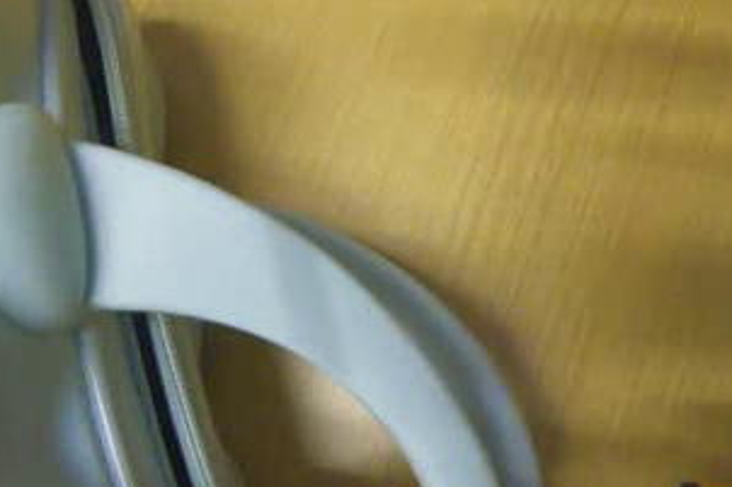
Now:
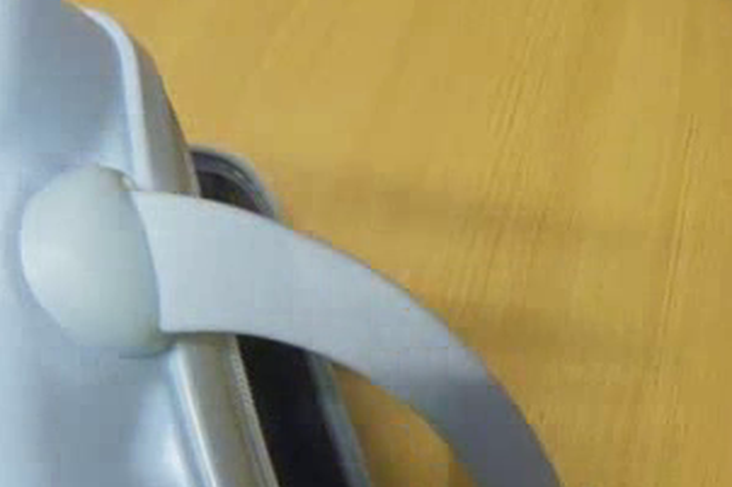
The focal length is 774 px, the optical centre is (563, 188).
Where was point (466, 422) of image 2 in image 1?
moved
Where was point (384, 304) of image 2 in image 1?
moved
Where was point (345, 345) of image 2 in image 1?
moved
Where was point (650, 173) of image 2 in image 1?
out of view
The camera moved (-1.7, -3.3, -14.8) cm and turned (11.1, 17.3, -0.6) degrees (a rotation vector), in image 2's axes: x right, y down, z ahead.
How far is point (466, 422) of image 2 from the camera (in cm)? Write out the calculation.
In image 1: it moved, so can't triangulate
Depth ≈ 12.8 cm
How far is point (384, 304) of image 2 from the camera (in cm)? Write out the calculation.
In image 1: it moved, so can't triangulate
Depth ≈ 12.6 cm
